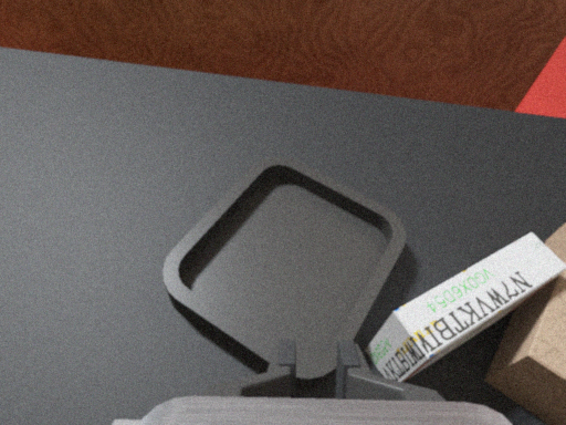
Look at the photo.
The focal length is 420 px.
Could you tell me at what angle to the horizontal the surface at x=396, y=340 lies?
90°.

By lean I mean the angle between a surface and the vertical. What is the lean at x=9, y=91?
90°.

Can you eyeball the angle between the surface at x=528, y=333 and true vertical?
0°.

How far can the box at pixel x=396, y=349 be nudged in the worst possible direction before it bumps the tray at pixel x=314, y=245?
9 millimetres.

